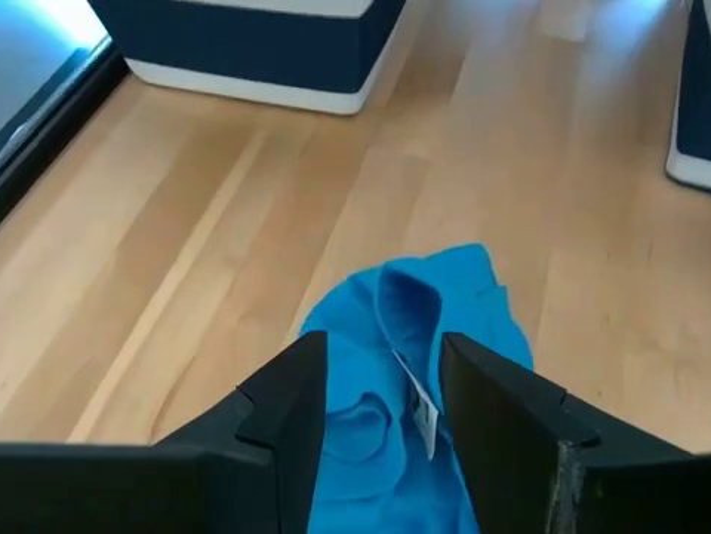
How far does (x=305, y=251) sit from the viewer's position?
0.327m

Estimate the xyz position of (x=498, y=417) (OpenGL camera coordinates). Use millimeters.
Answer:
(22, -23, -75)

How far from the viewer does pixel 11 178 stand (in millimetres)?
345

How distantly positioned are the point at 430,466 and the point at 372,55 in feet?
0.944

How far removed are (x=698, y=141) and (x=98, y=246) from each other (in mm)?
409

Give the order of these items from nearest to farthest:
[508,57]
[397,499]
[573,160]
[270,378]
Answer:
[270,378]
[397,499]
[573,160]
[508,57]

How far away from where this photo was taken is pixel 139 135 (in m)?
0.389

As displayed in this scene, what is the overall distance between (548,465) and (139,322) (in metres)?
0.289

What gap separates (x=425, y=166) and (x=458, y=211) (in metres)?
0.047

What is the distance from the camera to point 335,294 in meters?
0.284

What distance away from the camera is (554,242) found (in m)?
0.326

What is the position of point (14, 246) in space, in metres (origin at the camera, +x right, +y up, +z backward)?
(-0.247, 0.015, -0.331)

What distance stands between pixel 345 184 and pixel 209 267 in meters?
0.116

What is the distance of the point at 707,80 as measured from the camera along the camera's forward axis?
0.306 meters

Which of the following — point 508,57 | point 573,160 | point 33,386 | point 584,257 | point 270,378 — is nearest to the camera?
point 270,378

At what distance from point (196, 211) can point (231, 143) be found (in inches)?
2.79

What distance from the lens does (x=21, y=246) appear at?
33.1cm

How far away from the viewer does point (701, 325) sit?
291 mm

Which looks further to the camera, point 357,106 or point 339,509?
point 357,106

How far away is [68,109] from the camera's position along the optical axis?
38.3 centimetres

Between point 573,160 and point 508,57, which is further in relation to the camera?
point 508,57

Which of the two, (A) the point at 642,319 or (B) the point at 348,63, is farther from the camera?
(B) the point at 348,63

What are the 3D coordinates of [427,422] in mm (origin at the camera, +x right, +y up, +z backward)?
(34, -73, -228)
